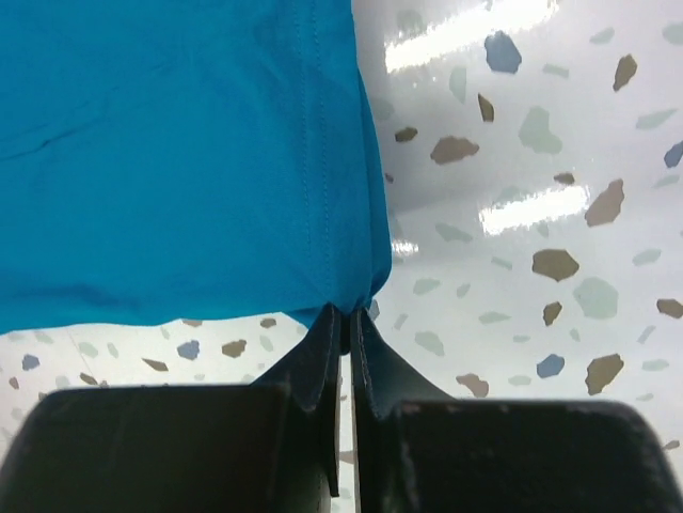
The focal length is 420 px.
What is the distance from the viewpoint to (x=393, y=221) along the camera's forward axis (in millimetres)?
209

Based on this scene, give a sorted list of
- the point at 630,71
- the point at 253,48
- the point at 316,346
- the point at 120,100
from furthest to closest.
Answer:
the point at 120,100 > the point at 253,48 > the point at 630,71 > the point at 316,346

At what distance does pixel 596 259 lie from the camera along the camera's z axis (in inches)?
7.71

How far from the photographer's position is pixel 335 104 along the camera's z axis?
0.186 m

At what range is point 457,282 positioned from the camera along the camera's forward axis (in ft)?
0.703

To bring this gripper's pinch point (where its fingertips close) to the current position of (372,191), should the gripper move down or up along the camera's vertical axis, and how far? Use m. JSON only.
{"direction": "up", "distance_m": 0.050}

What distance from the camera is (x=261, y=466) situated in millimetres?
32

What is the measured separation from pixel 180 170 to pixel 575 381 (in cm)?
23.5

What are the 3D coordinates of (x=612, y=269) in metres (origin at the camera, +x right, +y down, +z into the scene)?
(0.124, 0.003, 0.196)

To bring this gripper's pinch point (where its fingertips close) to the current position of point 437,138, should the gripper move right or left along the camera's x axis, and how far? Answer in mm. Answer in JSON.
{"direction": "right", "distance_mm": 41}

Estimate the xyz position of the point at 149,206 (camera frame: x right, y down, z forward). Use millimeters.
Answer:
(-110, -31, 229)

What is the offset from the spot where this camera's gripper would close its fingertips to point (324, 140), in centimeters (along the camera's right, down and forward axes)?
(-1.0, -7.4, 4.2)

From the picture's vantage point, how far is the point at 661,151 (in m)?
0.174

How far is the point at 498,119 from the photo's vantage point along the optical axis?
0.599 ft

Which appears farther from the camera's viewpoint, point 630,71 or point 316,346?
point 630,71

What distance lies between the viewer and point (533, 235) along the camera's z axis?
0.649 feet

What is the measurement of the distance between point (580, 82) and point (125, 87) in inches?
8.29

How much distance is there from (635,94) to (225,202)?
0.191 m

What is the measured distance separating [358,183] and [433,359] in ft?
0.358

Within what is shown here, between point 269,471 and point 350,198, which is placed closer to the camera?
point 269,471

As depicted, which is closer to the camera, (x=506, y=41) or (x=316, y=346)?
(x=316, y=346)

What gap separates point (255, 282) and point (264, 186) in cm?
5.4

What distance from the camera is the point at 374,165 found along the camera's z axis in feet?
0.631

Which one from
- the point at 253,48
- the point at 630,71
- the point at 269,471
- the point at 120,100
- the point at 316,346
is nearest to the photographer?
the point at 269,471

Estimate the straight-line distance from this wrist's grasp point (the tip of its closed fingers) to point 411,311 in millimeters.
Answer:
84

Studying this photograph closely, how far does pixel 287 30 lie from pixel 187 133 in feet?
0.231

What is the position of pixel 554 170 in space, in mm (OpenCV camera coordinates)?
(91, -41, 186)
